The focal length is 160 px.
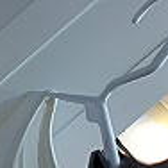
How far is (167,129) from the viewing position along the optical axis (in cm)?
286.6

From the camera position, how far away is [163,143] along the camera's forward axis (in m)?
2.844

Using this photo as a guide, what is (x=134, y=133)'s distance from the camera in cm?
295.0

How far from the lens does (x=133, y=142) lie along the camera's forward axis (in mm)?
2931
